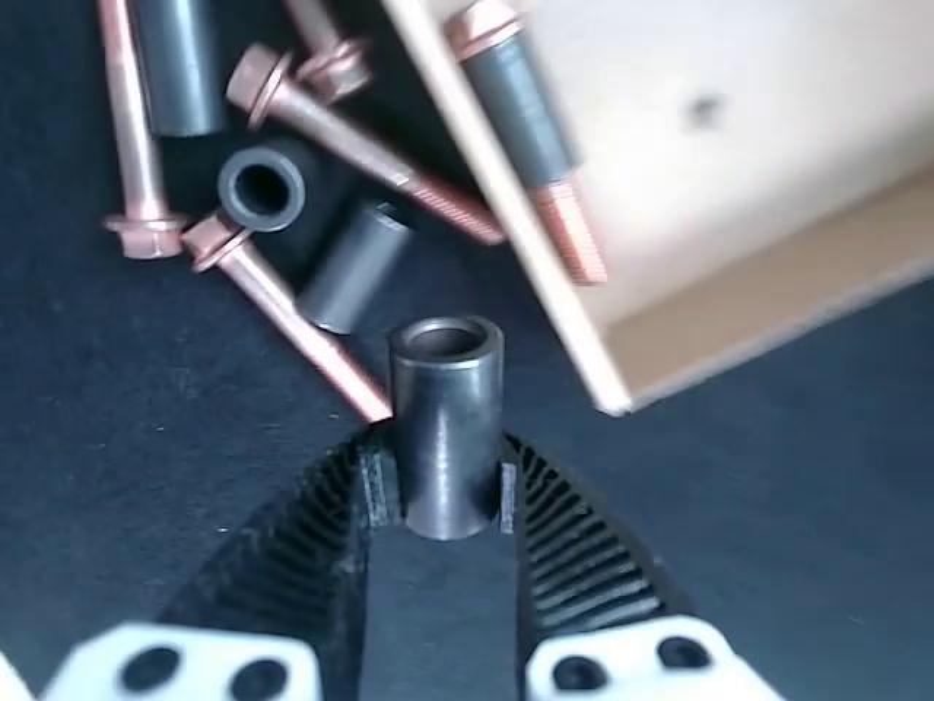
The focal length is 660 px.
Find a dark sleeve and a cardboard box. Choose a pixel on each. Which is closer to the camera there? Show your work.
Dark sleeve: at (445, 416), depth ≈ 11.3 cm
Cardboard box: at (642, 205), depth ≈ 17.9 cm
Compare the depths: 11.3 < 17.9
Answer: dark sleeve
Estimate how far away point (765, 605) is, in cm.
25.1
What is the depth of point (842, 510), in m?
0.23
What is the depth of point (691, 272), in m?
0.19
